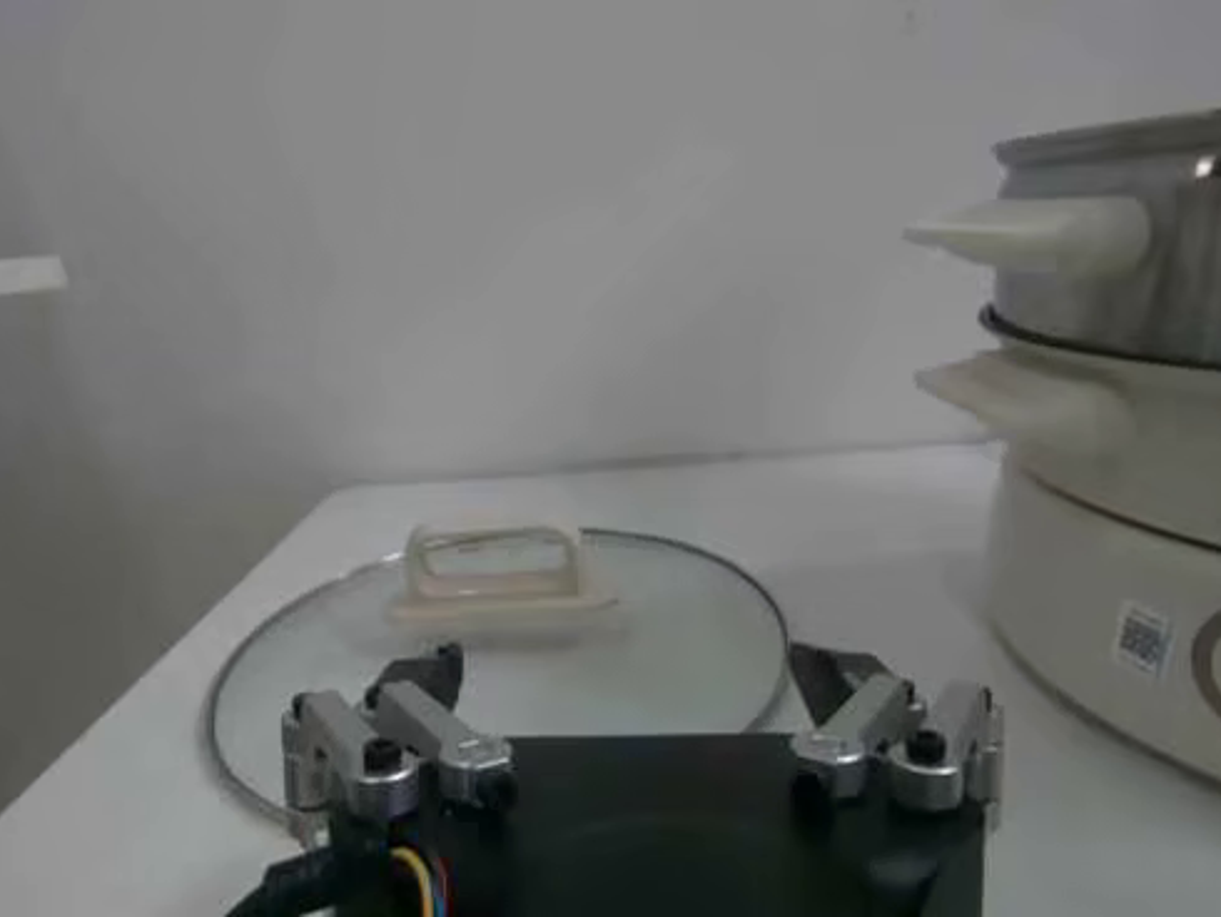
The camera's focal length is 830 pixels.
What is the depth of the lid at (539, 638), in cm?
42.6
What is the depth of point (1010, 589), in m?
0.354
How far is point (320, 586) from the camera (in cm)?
52.7
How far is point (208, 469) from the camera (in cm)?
73.8
